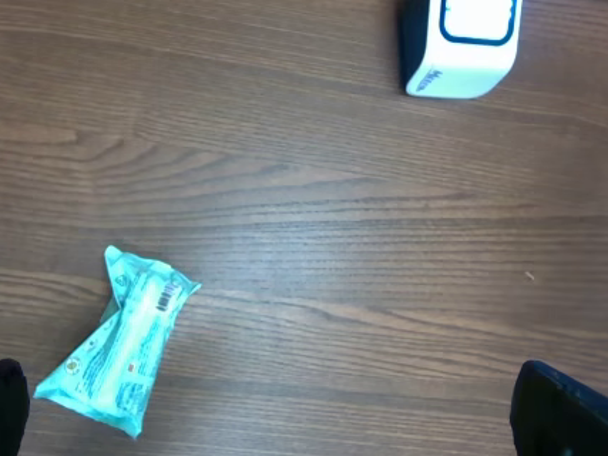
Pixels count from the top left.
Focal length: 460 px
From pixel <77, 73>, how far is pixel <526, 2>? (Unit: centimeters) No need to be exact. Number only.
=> 48
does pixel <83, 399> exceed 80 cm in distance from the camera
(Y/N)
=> N
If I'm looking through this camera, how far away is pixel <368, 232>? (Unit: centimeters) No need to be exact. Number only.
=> 43
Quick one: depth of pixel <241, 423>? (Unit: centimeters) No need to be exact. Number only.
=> 38
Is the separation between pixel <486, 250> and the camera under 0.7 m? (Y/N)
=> Y
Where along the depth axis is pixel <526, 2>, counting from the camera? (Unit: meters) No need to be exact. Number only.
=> 0.53
